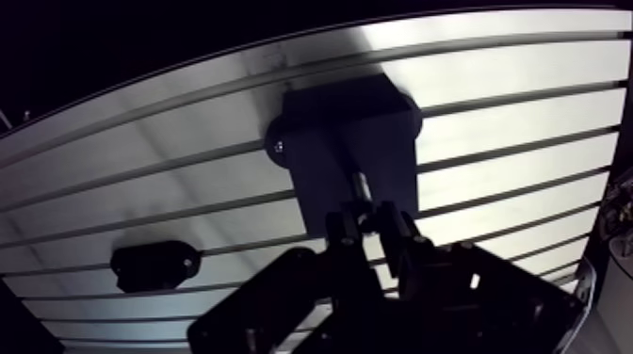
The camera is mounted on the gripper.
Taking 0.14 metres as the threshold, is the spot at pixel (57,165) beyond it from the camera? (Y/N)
Y.
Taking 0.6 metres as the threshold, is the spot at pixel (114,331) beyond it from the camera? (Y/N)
N.
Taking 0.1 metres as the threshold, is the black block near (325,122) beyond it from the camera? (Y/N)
Y.
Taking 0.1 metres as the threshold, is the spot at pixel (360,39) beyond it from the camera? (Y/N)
Y.
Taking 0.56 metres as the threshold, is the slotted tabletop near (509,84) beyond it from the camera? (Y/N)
N.
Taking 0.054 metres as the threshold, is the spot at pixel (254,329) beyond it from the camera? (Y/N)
Y.
